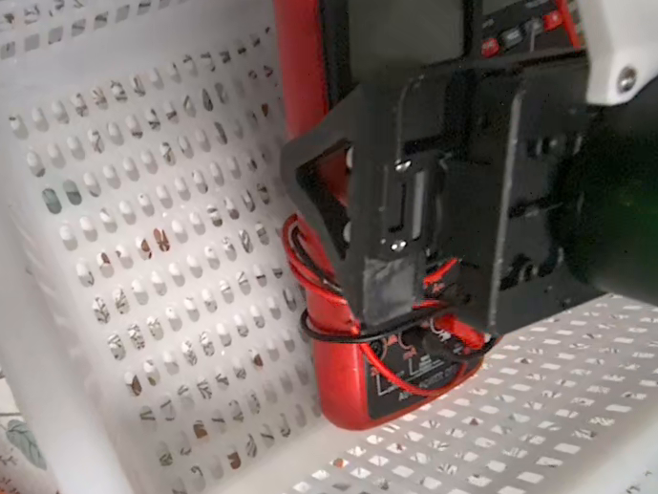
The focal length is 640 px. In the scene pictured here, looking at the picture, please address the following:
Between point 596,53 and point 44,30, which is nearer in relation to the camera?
point 596,53

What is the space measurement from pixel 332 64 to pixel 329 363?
0.324 ft

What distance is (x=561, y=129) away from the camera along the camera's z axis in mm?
192

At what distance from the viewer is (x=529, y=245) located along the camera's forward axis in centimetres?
19.6

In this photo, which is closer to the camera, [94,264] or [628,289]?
[628,289]

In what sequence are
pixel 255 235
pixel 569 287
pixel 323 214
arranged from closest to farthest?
1. pixel 569 287
2. pixel 323 214
3. pixel 255 235

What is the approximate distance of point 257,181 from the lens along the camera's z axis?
30.7 centimetres

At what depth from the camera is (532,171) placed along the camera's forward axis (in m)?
0.190

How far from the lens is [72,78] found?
26.6 cm

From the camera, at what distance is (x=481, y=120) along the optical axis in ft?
0.613

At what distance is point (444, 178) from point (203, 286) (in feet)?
0.411

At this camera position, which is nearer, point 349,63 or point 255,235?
point 349,63

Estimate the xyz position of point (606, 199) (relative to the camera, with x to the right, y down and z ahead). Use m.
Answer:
(0.069, -0.010, 0.193)

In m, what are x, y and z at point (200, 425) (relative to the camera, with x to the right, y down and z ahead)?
(-0.056, 0.072, 0.266)

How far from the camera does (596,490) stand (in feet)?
0.714

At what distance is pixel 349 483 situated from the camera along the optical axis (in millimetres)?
250

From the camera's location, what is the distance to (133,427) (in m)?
0.249

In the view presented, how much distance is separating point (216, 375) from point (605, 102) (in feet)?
0.548

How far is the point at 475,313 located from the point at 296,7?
11.0 cm

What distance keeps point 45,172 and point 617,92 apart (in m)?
0.195

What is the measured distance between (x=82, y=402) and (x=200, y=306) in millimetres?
126

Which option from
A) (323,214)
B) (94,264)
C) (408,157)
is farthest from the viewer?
(94,264)

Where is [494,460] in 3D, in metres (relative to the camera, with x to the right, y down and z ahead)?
(0.055, 0.071, 0.237)
